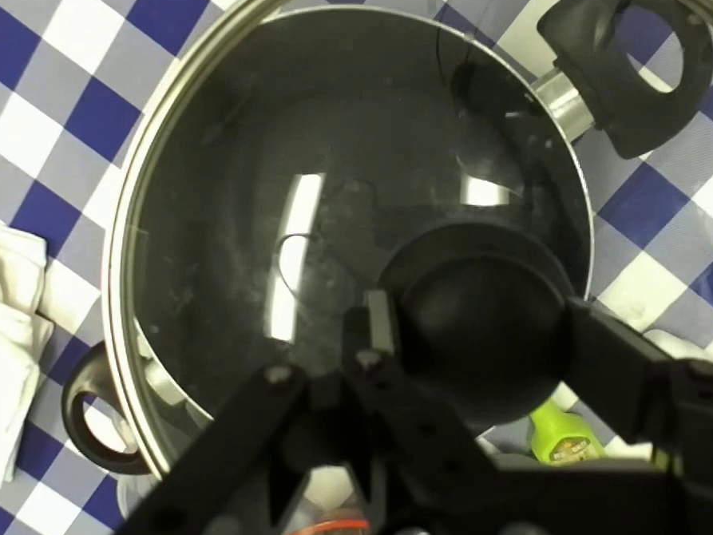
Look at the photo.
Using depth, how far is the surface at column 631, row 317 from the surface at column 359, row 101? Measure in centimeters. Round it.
Best guess: 29 centimeters.

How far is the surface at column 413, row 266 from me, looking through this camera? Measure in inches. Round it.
Roughly 6 inches.

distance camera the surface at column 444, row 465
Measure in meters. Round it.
The camera is 0.09 meters from the surface at column 444, row 465.

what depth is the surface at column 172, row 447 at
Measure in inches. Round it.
Roughly 8 inches.

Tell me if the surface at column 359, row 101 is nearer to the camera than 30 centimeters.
yes

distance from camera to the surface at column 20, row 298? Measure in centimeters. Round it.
The camera is 43 centimeters from the surface at column 20, row 298.

